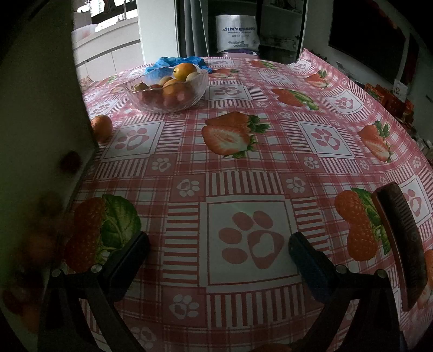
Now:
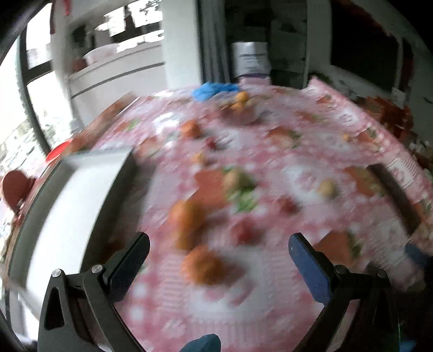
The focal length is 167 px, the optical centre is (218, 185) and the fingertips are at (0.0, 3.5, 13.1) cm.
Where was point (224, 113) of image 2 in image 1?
[146, 97]
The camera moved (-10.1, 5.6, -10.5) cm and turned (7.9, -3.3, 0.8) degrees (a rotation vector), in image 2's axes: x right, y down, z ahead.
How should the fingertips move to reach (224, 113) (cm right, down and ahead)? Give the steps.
Match in image 1: (146, 97)
Lens distortion: too large to triangulate
Depth ≈ 32.3 cm
Right of the camera ≈ 1.2 cm
Down from the camera ≈ -14.7 cm
Offset = (right, down, depth) − fingertips = (1.2, -14.7, 32.3) − (0.0, 3.5, 13.1) = (1.2, -18.2, 19.2) cm
Would closing now pinch that exact spot? no
